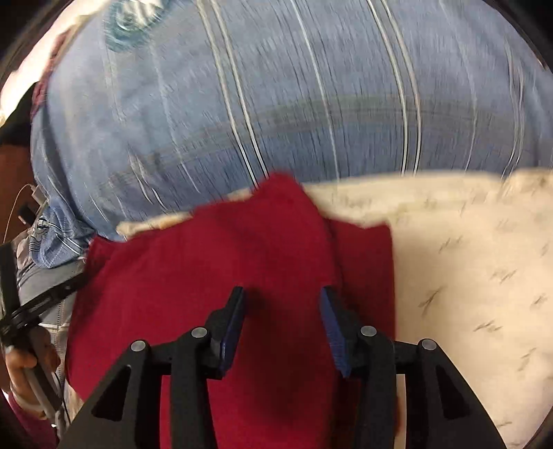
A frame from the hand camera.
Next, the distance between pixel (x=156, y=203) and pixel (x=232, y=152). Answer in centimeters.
11.8 centimeters.
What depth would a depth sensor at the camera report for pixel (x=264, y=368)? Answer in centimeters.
10.2 centimeters.
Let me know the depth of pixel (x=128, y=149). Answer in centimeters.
17.1 centimeters.
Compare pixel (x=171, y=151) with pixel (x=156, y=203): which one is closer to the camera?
Pixel (x=171, y=151).
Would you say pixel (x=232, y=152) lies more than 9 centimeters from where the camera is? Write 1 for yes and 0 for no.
1
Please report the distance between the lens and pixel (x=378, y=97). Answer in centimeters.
12.3 centimeters.
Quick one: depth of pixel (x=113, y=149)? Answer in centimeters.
17.2 centimeters.
